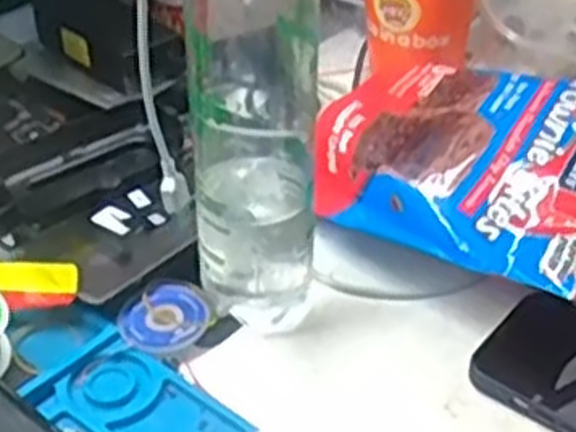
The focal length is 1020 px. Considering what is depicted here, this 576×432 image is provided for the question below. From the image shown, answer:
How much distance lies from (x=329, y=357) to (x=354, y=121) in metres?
0.148

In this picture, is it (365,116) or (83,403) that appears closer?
(83,403)

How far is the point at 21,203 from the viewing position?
1.894 ft

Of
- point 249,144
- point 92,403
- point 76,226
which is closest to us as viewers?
point 92,403

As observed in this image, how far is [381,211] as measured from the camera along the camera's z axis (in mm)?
566

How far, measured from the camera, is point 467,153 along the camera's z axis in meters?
0.564

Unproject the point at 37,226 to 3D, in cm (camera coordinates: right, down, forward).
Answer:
(-13.9, 0.6, 58.2)

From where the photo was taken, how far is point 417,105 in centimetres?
61.3

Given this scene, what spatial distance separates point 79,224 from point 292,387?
15.6cm

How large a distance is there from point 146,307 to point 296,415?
100 mm

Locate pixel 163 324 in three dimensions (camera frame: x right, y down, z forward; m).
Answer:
(-0.063, 0.056, 0.529)

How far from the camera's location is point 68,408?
0.492 m

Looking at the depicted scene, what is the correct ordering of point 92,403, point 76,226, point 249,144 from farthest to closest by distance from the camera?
point 249,144 → point 76,226 → point 92,403

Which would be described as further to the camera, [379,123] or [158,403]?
[379,123]

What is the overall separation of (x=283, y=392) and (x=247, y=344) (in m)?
0.039

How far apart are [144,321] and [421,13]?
10.80 inches

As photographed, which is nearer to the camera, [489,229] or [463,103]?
[489,229]

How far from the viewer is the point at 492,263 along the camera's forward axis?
0.523 m

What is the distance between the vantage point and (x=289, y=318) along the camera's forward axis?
0.545m

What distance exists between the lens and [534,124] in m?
0.558

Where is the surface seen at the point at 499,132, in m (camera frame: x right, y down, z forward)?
(0.118, -0.047, 0.567)

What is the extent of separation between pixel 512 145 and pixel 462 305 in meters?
0.091

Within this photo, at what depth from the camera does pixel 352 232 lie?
1.874 ft
